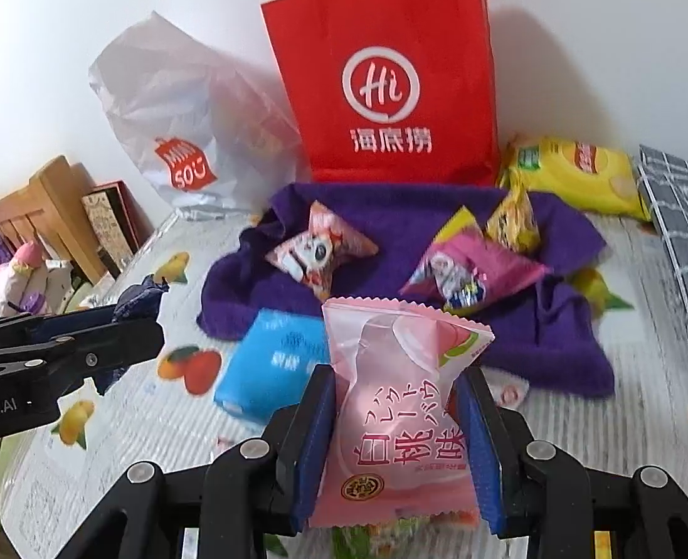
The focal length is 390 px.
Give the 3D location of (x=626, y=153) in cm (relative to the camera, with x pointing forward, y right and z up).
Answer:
(40.3, 37.8, 17.6)

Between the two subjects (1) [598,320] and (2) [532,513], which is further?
(1) [598,320]

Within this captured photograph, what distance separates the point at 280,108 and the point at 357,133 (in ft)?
0.610

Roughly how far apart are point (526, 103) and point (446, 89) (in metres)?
0.168

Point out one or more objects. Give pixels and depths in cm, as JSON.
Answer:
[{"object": "pink peach packet", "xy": [396, 417], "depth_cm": 9.6}]

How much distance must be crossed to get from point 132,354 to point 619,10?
0.556 metres

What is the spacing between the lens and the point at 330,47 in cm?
34.6

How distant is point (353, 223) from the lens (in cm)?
45.1

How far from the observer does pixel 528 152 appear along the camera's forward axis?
0.393 m

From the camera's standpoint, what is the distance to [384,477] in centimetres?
9.3

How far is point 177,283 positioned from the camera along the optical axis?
1.528 ft

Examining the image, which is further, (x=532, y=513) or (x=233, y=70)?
(x=233, y=70)

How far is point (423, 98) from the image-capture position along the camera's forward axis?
0.350 metres

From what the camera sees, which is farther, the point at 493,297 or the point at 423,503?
the point at 493,297

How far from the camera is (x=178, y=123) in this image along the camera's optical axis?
0.411 metres

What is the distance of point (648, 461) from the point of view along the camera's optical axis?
7.21 inches

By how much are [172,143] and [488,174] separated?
1.290ft

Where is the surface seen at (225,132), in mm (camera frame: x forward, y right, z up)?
(431, -148, 176)
